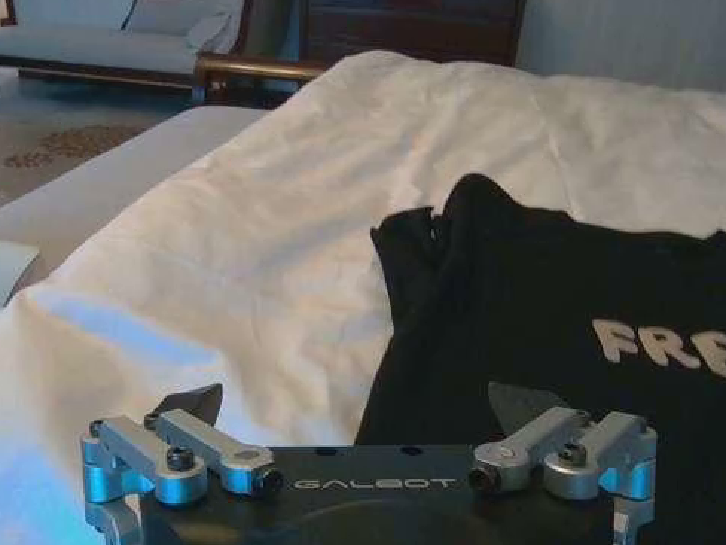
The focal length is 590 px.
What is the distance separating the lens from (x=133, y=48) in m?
3.065

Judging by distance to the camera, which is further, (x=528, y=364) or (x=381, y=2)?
(x=381, y=2)

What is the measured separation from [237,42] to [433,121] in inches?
89.53

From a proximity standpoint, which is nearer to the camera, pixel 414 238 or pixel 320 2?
pixel 414 238

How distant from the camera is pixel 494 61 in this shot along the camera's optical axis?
3.067m

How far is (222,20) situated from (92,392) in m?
3.085

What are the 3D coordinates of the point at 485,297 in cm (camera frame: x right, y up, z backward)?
(10.1, -2.0, -49.6)

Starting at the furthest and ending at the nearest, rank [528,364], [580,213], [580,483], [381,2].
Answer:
[381,2] > [580,213] > [528,364] > [580,483]

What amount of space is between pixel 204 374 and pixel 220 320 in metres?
0.061

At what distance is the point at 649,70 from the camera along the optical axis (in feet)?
11.204

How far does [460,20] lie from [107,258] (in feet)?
9.641

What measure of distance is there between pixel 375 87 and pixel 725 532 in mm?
1152

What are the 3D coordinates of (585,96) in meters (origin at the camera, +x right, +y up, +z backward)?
(0.503, 0.401, -1.354)

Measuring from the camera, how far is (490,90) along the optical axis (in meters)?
1.278

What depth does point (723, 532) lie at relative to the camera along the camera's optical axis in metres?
0.335

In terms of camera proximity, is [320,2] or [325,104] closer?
[325,104]

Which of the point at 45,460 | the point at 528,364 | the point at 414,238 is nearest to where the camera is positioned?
the point at 45,460

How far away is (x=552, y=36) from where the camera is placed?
3414 mm

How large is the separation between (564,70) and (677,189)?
2.975 meters

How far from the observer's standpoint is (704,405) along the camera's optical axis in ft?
1.371

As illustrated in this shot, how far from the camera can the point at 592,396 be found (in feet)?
1.353

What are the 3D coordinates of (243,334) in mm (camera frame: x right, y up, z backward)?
(-87, -45, -421)

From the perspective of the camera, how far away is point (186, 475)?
0.127 meters
